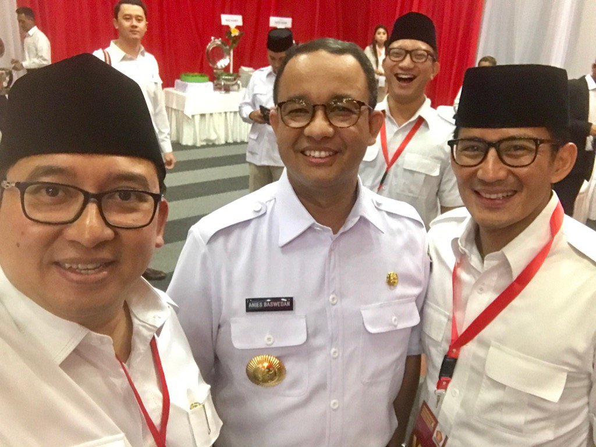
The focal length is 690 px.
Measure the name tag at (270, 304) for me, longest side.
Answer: 7.2 cm
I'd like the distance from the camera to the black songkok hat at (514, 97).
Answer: 100.9 cm
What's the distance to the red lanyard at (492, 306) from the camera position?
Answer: 103.7 cm
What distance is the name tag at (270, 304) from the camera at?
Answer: 105.7 cm
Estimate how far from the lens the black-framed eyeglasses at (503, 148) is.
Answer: 102.0 cm
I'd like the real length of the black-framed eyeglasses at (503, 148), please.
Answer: 15.8 cm
